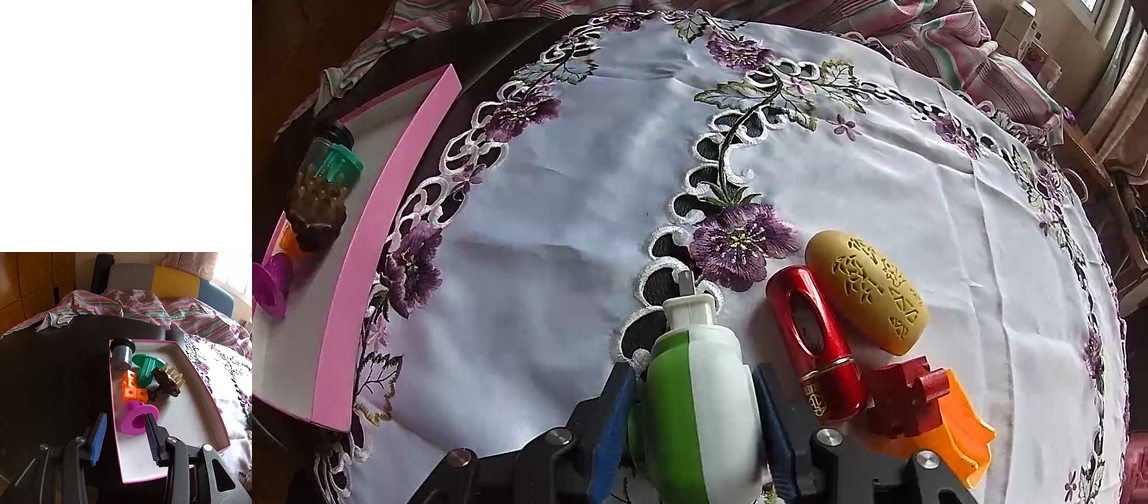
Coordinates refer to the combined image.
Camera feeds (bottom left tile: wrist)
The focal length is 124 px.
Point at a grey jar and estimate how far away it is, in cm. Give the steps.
Position in the image: (122, 355)
Edge pixels: (111, 354), (132, 354)
Apparent span = 132 - 111 = 21 px
Physical span: about 4.3 cm
Distance from the camera = focal length * physical span / apparent span = 124 * 4.3 / 21 = 25.4 cm
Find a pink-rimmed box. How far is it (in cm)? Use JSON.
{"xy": [196, 403], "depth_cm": 22.2}
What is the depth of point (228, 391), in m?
0.27
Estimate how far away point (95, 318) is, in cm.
48.4
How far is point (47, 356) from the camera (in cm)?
30.2
